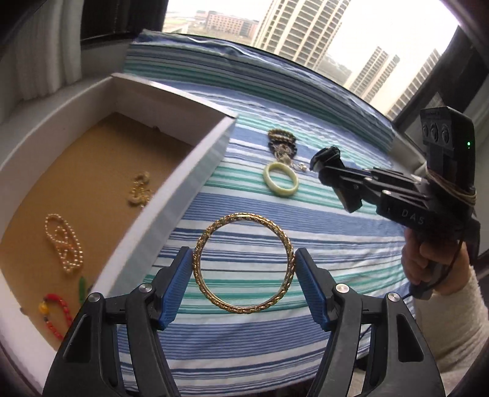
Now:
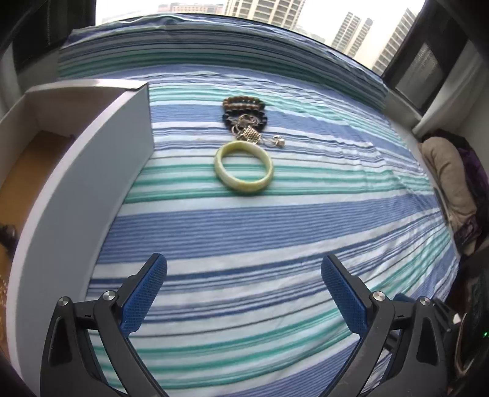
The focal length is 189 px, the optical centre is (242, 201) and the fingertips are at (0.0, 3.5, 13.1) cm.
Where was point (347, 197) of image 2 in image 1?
[343, 211]
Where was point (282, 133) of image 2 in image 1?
[305, 162]
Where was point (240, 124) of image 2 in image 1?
[280, 151]
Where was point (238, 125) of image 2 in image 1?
[278, 151]
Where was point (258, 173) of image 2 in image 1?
[289, 185]
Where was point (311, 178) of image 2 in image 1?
[321, 195]
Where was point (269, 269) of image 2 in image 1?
[290, 241]
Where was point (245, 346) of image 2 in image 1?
[271, 285]
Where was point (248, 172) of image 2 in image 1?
[283, 183]
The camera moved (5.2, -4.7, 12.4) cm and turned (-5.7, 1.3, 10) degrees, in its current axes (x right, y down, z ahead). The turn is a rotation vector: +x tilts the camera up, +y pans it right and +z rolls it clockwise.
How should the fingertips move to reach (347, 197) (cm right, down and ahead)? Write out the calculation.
Match in image 1: (343, 211)
Lens distortion: significant, but it mostly cancels in the depth
Without the rotation = (343, 211) rotated by (5.7, -1.3, -10) degrees = (337, 175)
Parallax in y = 175 - 197 = -22 px
Pixels from centre = 175 - 201 = -26 px
Depth = (focal length × move down - pixels from centre × move ahead) / parallax = (189 × (-4.7) - (-26) × 12.4) / (-22) = (-888.3 - (-322.4)) / (-22) = -565.9 / (-22) = 25.7 cm
Right of the camera ≈ 16.1 cm
Down from the camera ≈ -0.6 cm
Offset = (right, down, depth) - fingertips = (16.1, -0.6, 25.7) - (0.0, 3.5, 13.1) = (16.1, -4.1, 12.6) cm
Is that point where the fingertips would close? no
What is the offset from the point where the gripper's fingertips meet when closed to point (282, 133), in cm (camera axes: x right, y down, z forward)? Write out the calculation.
Match in image 1: (305, 162)
Lens distortion: too large to triangulate
Depth by eye ≈ 28.8 cm
Right of the camera ≈ 6.4 cm
Down from the camera ≈ -11.0 cm
Offset = (right, down, depth) - fingertips = (6.4, -11.0, 28.8) - (0.0, 3.5, 13.1) = (6.4, -14.5, 15.7) cm
Is that point where the fingertips would close? no
